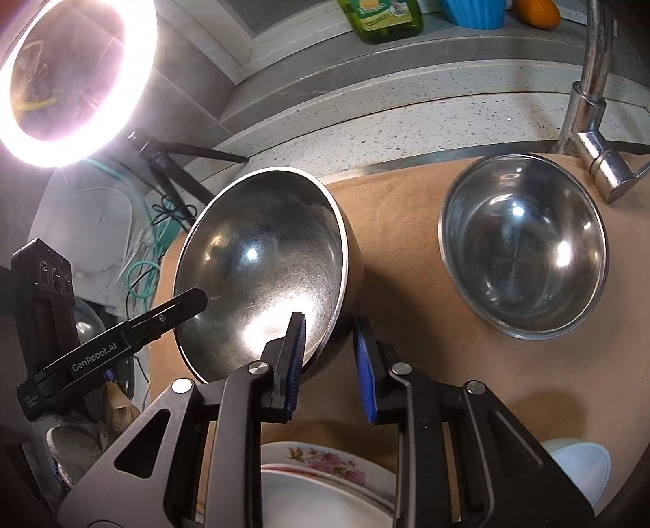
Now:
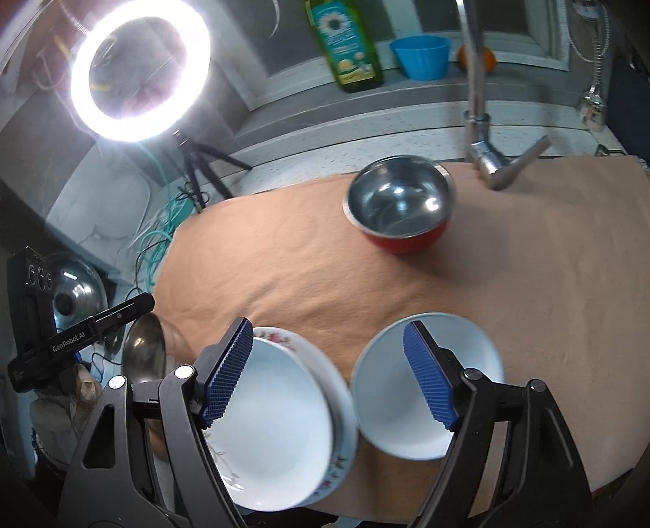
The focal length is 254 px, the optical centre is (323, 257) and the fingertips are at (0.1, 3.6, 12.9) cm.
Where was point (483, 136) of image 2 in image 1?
[594, 124]
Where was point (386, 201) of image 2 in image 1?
[491, 223]
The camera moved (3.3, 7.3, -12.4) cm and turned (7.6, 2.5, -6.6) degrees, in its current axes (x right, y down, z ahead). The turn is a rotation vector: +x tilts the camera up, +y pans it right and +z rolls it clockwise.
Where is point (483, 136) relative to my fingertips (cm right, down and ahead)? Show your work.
Match in image 1: (594, 124)
Lens distortion: too large to triangulate
Depth ≈ 22.1 cm
Right of the camera ≈ 18.2 cm
Down from the camera ≈ -13.8 cm
From the fingertips = (right, down, depth) - fingertips = (18.2, -13.8, 22.1) - (0.1, 3.6, 12.9) = (18.1, -17.4, 9.2) cm
Between the fingers? no
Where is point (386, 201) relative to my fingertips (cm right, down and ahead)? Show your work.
Match in image 1: (491, 223)
Lens distortion: too large to triangulate
Depth ≈ 25.3 cm
Right of the camera ≈ 6.6 cm
Down from the camera ≈ -5.8 cm
From the fingertips = (right, down, depth) - fingertips = (6.6, -5.8, 25.3) - (0.1, 3.6, 12.9) = (6.5, -9.4, 12.4) cm
Between the fingers? no
